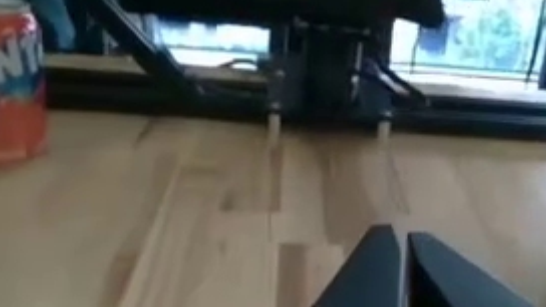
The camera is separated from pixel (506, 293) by 0.076 metres.
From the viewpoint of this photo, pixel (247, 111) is 0.652 metres away.
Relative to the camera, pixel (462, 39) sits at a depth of 3.698 metres.
